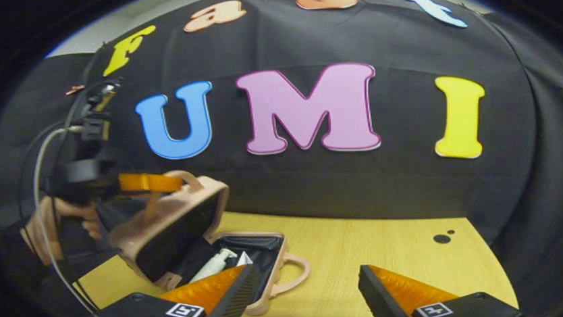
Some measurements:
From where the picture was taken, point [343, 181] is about 58.4 cm away.
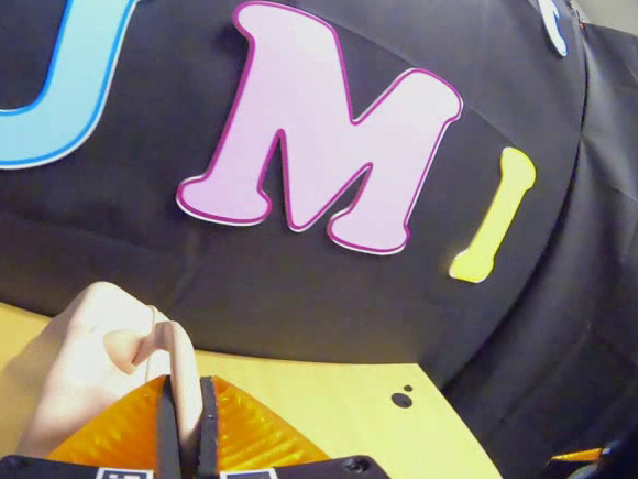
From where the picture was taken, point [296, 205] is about 45.1 cm away.
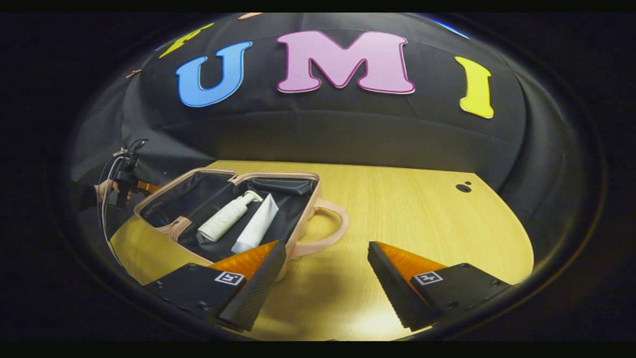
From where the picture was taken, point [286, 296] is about 16.8 cm away.
